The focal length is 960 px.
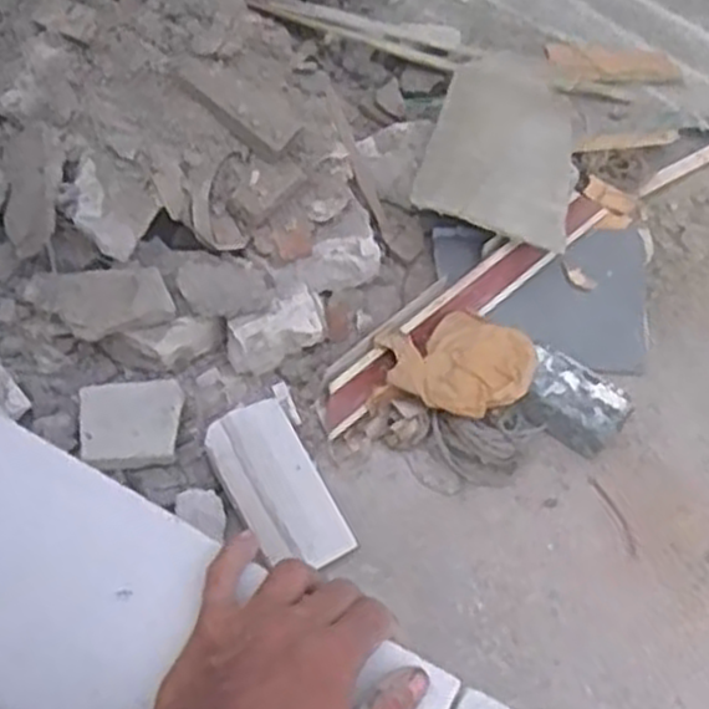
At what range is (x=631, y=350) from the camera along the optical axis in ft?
4.047

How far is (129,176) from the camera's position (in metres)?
1.106

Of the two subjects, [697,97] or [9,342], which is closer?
[9,342]

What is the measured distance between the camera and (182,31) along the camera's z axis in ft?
3.721

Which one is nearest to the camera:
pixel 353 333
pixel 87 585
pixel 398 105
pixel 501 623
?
pixel 87 585

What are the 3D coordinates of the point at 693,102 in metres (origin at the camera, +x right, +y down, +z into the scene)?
(0.517, -0.384, 1.476)

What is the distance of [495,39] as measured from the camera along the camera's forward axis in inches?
62.19

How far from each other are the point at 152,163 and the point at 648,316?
660 millimetres

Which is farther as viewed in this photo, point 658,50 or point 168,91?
point 658,50

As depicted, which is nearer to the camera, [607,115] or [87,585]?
[87,585]

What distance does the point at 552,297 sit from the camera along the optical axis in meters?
1.259

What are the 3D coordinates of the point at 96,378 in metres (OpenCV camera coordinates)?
(-0.316, 0.030, 1.166)

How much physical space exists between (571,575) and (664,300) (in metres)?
0.409

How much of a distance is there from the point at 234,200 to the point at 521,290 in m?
0.390

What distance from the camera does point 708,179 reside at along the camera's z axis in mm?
1415

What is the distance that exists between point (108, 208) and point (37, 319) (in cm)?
17.7

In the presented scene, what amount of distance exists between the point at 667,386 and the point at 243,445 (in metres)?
0.546

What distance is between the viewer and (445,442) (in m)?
1.116

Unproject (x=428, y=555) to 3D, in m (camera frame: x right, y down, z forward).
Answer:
(0.085, 0.230, 1.091)

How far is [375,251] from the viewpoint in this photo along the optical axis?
3.993 feet

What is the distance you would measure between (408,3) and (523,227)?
56.5 cm

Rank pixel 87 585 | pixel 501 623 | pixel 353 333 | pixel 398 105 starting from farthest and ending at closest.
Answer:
pixel 398 105 > pixel 353 333 > pixel 501 623 > pixel 87 585
